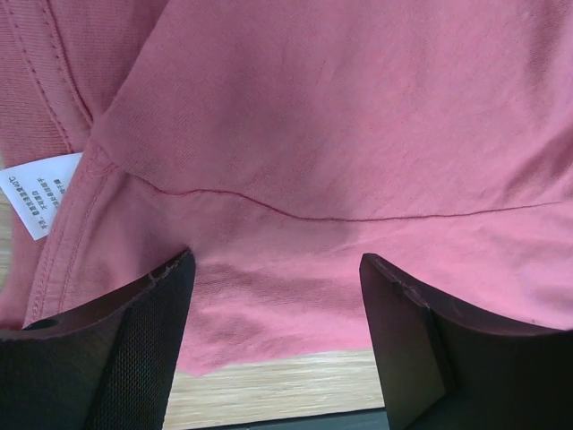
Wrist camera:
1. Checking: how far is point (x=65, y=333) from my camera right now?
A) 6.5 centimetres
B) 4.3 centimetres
A)
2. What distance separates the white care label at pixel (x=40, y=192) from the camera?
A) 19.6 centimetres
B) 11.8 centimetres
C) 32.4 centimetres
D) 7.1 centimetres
B)
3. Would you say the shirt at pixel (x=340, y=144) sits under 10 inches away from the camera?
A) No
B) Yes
B)
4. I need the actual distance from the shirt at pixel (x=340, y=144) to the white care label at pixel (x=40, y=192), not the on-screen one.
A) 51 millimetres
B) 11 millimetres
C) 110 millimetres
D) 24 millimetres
C)
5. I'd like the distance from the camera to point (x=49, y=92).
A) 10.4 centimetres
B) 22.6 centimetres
A)
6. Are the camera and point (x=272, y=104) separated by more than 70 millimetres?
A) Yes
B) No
A)
